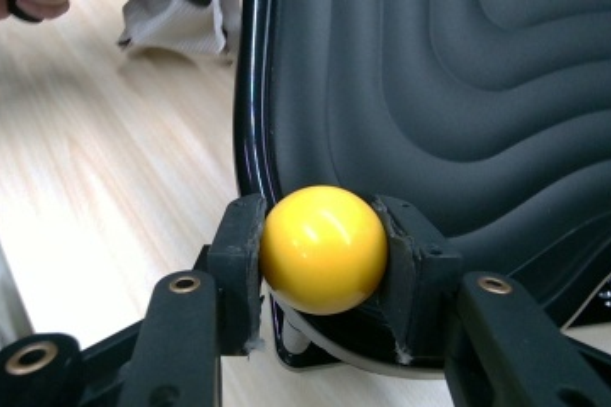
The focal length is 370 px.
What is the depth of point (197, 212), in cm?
25.0
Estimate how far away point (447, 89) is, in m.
0.16
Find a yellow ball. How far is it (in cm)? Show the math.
Location: (323, 248)
Endpoints: (323, 187), (323, 314)
Size in the image = 314 - 187 = 127 px
Real size ≈ 3.2 cm
Depth = focal length * real size / size in the image = 370 * 3.2 / 127 = 9.3 cm
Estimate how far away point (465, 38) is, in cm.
15.9
